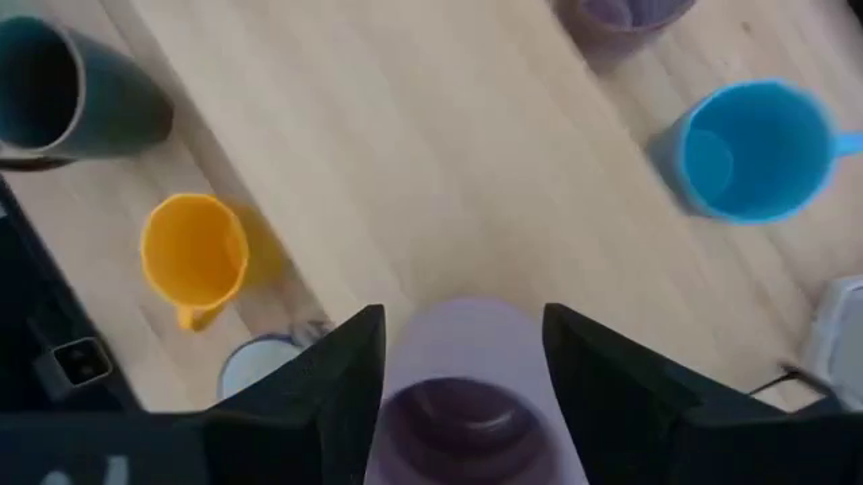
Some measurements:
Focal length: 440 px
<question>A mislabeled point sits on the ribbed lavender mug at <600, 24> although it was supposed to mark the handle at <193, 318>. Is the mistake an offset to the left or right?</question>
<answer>Right.</answer>
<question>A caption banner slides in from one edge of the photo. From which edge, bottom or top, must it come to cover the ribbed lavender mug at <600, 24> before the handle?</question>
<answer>Top.</answer>
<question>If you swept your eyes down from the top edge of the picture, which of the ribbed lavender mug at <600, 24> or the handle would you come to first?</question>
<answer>The ribbed lavender mug.</answer>
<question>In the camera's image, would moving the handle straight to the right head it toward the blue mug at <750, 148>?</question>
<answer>Yes.</answer>
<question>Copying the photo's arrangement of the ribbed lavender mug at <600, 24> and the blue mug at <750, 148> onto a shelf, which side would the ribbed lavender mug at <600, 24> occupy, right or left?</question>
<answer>Left.</answer>
